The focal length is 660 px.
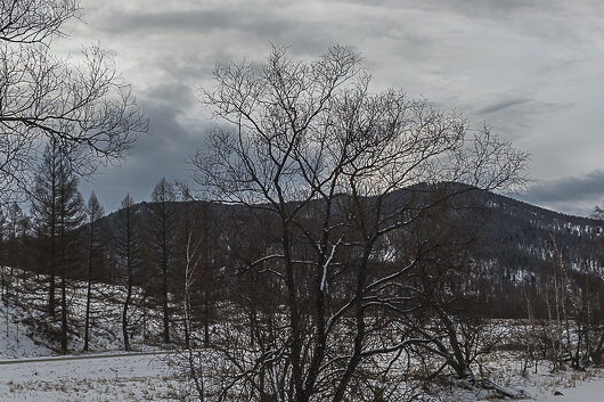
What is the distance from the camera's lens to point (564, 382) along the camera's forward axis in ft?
108

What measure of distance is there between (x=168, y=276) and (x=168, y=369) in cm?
1632

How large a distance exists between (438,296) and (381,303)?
449 centimetres

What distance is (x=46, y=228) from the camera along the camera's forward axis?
39.6m

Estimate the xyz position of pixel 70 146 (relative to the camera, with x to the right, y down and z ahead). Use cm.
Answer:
(-348, -79, 988)

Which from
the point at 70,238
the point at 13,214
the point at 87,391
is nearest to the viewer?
the point at 13,214

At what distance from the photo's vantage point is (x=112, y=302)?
4754cm

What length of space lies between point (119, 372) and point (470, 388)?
14587 mm

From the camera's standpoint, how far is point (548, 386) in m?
31.5

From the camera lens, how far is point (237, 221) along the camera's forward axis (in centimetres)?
1132

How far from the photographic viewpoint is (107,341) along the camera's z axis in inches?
1687

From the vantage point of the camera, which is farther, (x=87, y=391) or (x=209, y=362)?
(x=87, y=391)

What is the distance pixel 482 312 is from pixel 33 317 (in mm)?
27962

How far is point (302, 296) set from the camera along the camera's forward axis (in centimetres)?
1112

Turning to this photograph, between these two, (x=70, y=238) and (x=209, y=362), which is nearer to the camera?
(x=209, y=362)

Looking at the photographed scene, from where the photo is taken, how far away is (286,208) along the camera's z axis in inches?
436

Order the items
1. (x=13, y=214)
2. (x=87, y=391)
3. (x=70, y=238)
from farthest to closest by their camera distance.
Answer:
(x=70, y=238)
(x=87, y=391)
(x=13, y=214)

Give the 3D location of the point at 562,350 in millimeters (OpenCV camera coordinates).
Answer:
(15699, 9116, 39855)

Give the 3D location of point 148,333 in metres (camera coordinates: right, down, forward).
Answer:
(-9.84, 8.52, 41.52)

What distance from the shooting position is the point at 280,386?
35.6 ft

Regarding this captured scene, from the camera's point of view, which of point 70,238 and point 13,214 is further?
point 70,238

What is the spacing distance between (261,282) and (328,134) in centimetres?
274

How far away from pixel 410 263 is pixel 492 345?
60.5 feet
